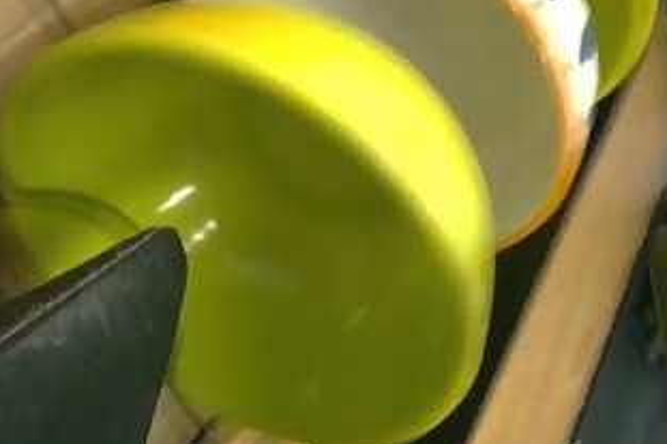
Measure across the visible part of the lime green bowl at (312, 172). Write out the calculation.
Physical span ≈ 10.0 cm
Edge pixels: (67, 39), (470, 380)
Span in pixels = sqrt((470 - 67)^2 + (380 - 39)^2) = 528 px
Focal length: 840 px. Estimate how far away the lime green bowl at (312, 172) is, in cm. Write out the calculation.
Distance from the camera = focal length * physical span / span in pixels = 840 * 10.0 / 528 = 15.9 cm
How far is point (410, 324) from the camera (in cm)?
16.9
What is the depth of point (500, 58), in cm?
19.6
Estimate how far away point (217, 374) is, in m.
0.20
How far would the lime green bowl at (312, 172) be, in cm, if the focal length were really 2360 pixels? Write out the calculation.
Distance from the camera = focal length * physical span / span in pixels = 2360 * 10.0 / 528 = 44.7 cm
